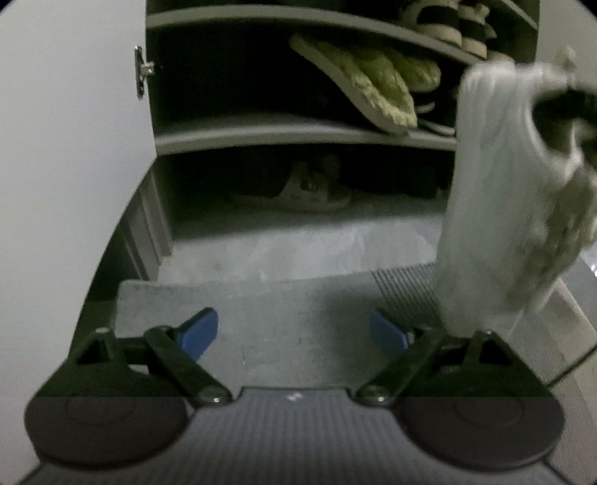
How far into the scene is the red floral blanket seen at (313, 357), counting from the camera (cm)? Red floral blanket not found.
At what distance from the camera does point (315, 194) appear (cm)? About 50.1 centimeters.
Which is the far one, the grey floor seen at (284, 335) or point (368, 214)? Point (368, 214).
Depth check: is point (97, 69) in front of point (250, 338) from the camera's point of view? Yep.
